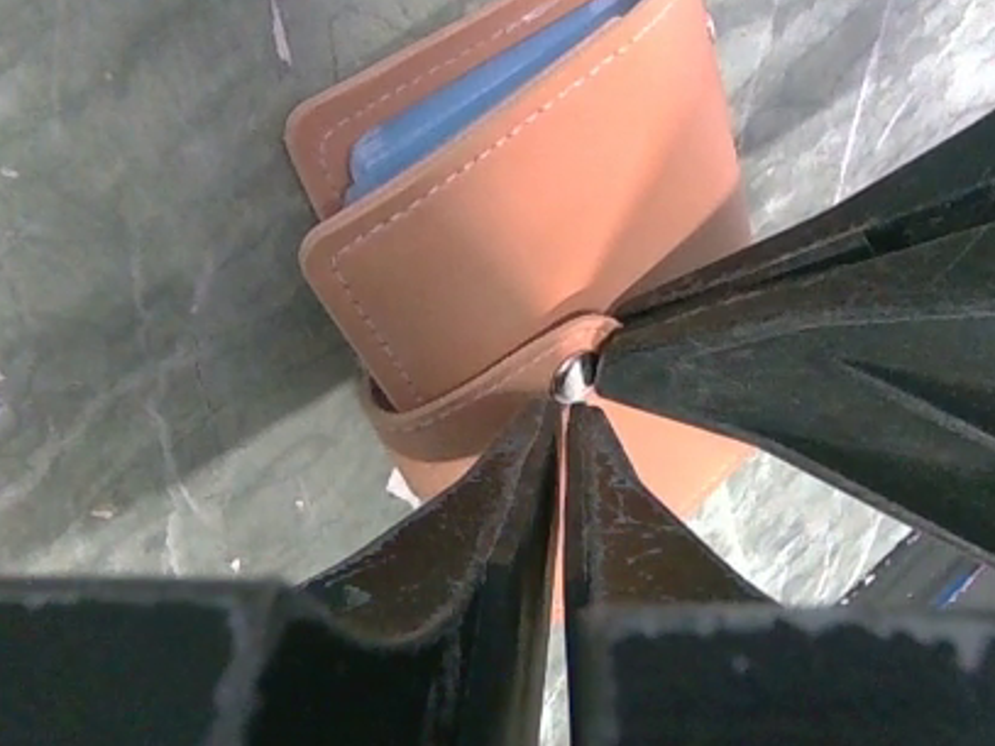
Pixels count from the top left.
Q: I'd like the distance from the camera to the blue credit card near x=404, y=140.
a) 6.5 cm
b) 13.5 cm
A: b
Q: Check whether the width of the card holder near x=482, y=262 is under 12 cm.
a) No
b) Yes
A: b
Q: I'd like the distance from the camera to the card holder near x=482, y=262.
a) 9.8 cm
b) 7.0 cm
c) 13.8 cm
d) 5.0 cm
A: c
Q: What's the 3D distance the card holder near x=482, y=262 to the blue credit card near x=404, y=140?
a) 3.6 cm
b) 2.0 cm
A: b
